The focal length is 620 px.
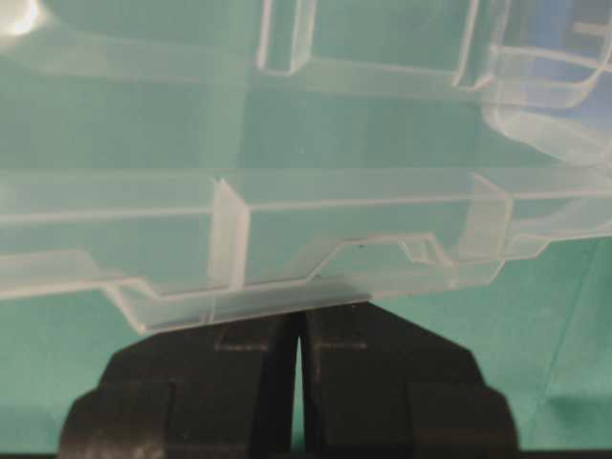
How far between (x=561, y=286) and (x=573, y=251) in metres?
0.03

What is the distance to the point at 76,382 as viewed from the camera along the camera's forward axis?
1.143ft

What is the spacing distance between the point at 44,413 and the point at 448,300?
246mm

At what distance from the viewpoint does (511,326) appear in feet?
1.32

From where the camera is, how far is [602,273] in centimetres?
40.3

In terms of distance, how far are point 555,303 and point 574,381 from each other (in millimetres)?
71

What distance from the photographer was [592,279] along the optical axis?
1.322 ft

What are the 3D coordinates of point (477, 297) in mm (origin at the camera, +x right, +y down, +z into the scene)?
(109, 37, 388)

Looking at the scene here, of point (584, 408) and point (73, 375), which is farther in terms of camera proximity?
point (584, 408)

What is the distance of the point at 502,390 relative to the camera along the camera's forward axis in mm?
424

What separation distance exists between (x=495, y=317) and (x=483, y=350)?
25 millimetres

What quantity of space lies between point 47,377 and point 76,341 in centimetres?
2.7

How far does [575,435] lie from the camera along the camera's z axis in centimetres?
45.6

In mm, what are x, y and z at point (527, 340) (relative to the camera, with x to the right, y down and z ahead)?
(149, 68, 411)

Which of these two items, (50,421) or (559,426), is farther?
(559,426)

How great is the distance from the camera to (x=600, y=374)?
0.44 m

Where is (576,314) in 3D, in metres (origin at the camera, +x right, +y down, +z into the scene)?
(0.181, 0.050, 0.412)

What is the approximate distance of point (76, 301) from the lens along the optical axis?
0.33 metres

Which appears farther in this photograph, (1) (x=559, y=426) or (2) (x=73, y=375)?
(1) (x=559, y=426)

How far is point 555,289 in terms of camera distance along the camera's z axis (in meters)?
0.40

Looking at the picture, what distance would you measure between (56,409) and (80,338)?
48 millimetres
